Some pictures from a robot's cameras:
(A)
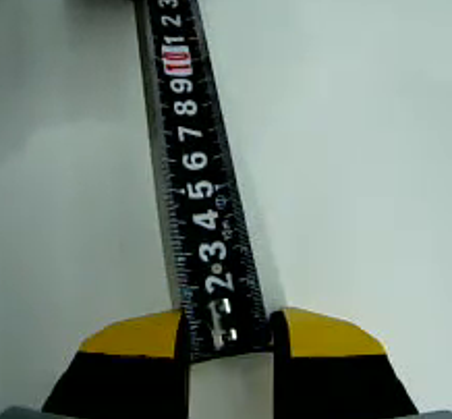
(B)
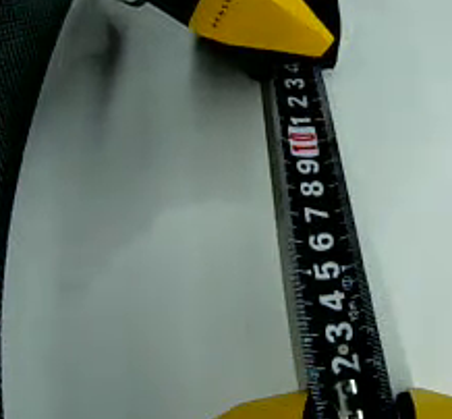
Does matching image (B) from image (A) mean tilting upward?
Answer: yes
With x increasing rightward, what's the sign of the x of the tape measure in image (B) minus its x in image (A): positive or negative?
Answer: positive
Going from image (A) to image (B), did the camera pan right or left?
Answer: left
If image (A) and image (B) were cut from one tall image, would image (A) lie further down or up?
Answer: down
